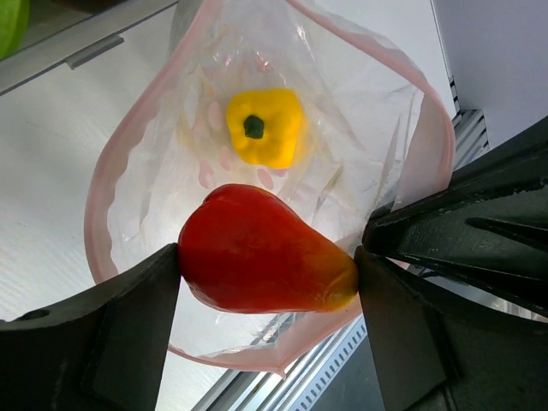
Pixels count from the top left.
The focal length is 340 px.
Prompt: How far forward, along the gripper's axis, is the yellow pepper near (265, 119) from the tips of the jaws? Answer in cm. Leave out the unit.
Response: 17.0

